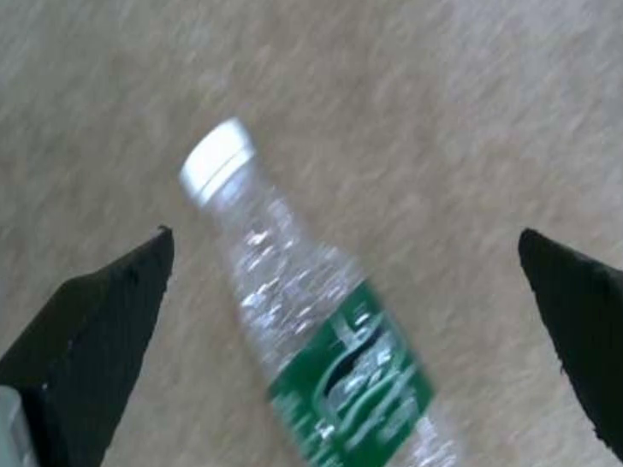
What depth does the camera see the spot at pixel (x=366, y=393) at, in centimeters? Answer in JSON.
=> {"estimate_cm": 19}
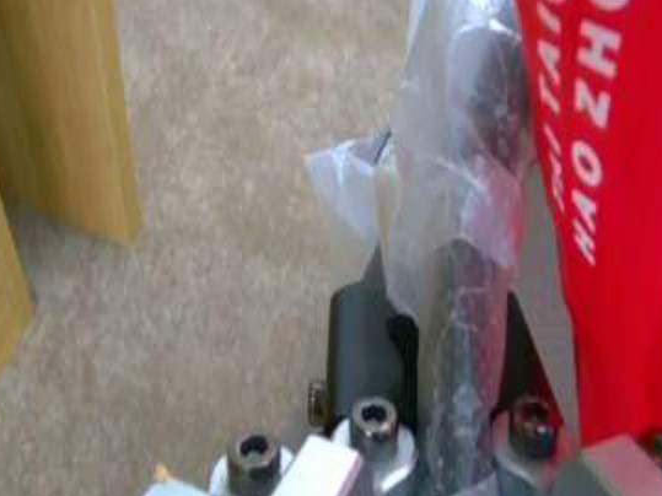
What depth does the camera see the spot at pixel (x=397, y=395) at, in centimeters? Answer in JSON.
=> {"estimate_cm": 11}
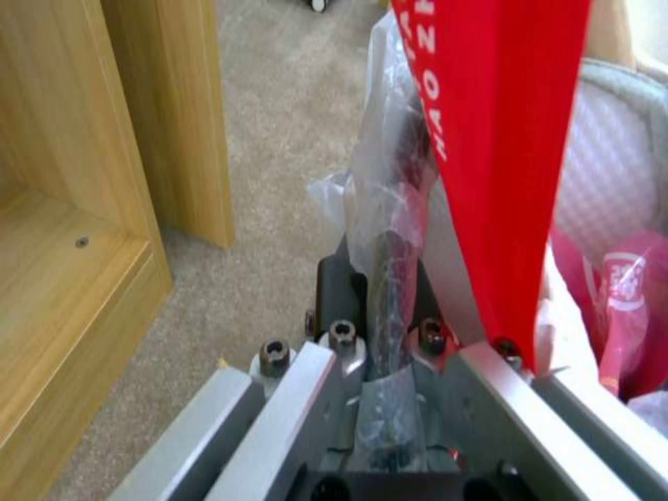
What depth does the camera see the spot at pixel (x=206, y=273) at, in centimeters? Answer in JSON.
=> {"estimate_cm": 51}
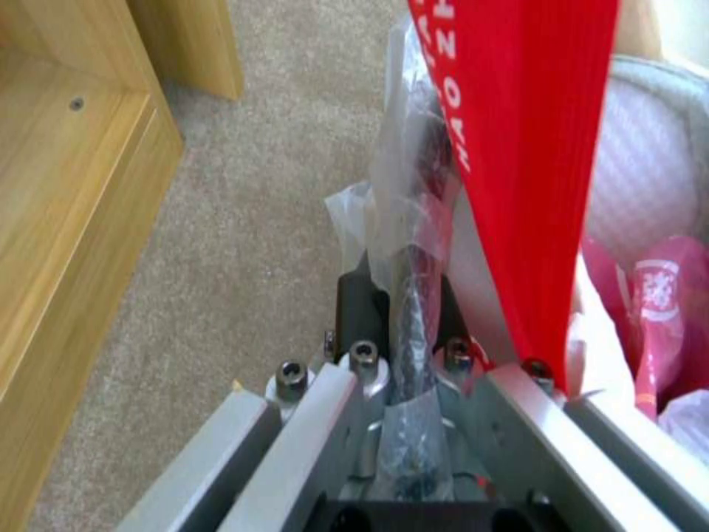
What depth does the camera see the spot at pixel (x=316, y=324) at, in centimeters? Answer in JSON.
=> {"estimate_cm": 41}
